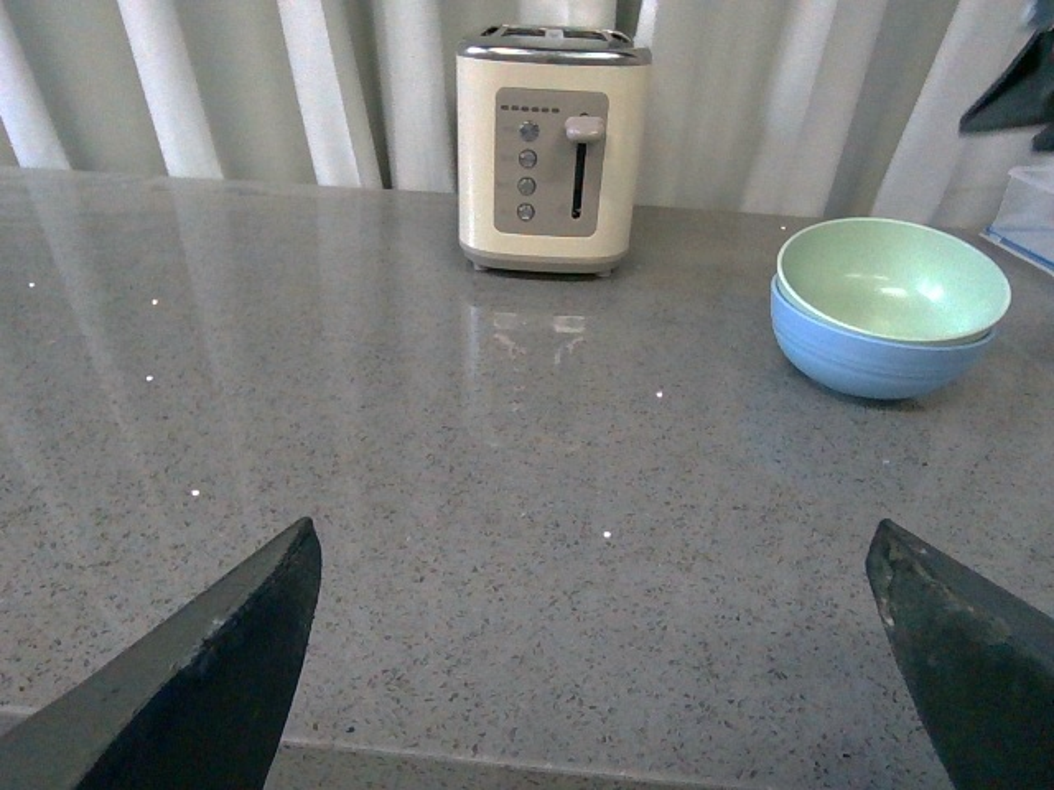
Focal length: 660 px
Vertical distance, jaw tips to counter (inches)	5.7
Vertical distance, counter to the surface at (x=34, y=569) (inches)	0.0
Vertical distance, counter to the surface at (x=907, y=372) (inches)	1.4
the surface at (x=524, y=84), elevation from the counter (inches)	6.3
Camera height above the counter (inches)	8.5
